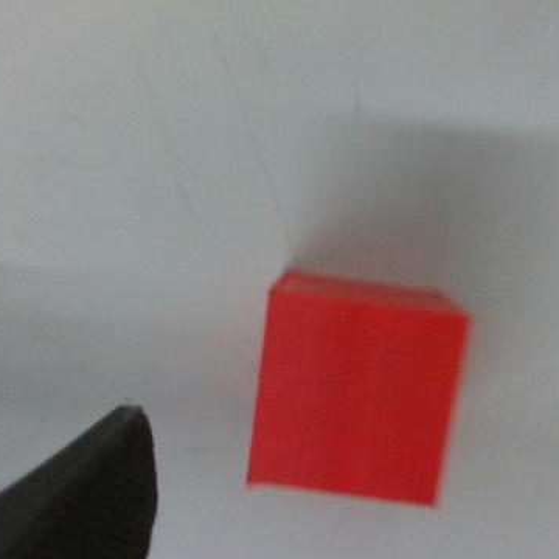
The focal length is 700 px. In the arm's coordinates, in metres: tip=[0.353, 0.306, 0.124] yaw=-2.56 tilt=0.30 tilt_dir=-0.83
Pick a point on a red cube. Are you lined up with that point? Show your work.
Red cube: pixel (362, 359)
Spot straight below the gripper: (364, 395)
Error right in the picture ≈ 0.000 m
Error up in the picture ≈ 0.009 m
Picture right, in the arm's axes = (cos(yaw), sin(yaw)) = (cos(-2.56), sin(-2.56)) = (-0.836, -0.549)
Picture up, in the arm's axes = (-sin(yaw), cos(yaw)) = (0.549, -0.836)
Move = error right × picture right + error up × picture up = 0.000 × (-0.836, -0.549) + 0.009 × (0.549, -0.836) = (0.005, -0.008) m
Goal = tip + move = (0.353, 0.306) + (0.005, -0.008) = (0.358, 0.298) m
Length of the move = √(0.005² + (-0.008)²) = 0.009 m
Lined up (within 0.02 m)? 0.009 < 0.02, so yes
